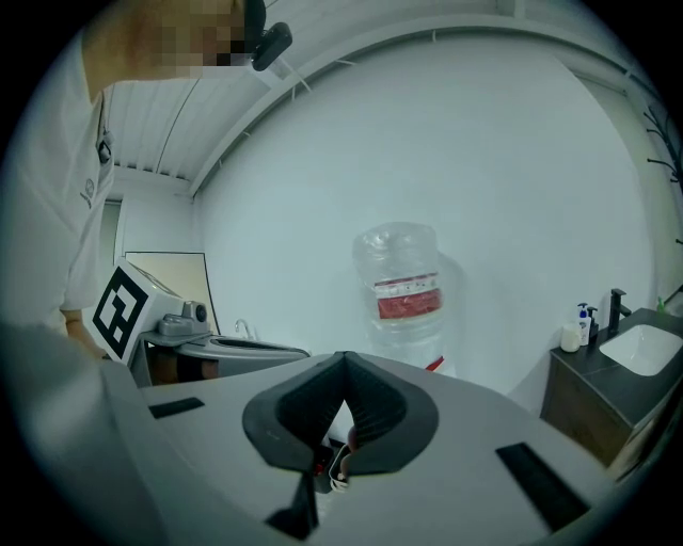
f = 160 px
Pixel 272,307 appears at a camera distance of 99.3 centimetres.
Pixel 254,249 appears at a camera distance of 108.4 centimetres.
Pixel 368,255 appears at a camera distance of 44.2 centimetres.
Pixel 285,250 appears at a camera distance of 93.2 centimetres.
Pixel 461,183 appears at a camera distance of 50.9 centimetres.
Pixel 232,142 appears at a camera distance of 120.6 centimetres.
